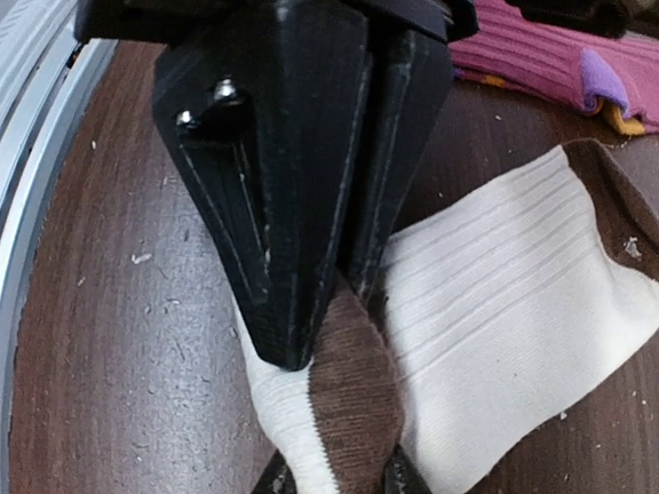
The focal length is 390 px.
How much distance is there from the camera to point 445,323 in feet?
0.357

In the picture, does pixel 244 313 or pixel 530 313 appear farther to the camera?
pixel 530 313

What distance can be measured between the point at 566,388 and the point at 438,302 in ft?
0.177

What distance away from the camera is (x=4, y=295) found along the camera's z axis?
119mm

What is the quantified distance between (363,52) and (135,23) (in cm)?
5.3

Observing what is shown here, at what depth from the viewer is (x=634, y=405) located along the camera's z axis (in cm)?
10.6

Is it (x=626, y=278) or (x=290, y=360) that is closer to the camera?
(x=290, y=360)

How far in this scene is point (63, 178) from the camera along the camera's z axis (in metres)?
0.139

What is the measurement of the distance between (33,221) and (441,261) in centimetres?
16.1

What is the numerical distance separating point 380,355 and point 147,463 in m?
0.082

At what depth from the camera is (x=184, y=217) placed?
0.432 feet

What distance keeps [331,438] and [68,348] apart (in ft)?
0.326

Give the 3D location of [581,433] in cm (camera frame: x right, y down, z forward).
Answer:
(8.6, 6.4, 10.3)

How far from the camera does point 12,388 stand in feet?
0.345

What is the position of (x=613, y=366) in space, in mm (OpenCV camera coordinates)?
(95, 40, 102)

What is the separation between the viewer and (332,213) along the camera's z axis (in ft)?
0.242

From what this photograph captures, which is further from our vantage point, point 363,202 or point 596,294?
point 596,294

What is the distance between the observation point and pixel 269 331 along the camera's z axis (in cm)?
8.5

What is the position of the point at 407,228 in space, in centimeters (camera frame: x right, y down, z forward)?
(2.5, -0.6, 12.1)

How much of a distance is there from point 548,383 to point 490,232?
0.175 ft

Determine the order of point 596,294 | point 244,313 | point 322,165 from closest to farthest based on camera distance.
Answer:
1. point 322,165
2. point 244,313
3. point 596,294

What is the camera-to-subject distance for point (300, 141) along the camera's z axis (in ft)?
0.209

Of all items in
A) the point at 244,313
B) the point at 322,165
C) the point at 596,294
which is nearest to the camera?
the point at 322,165
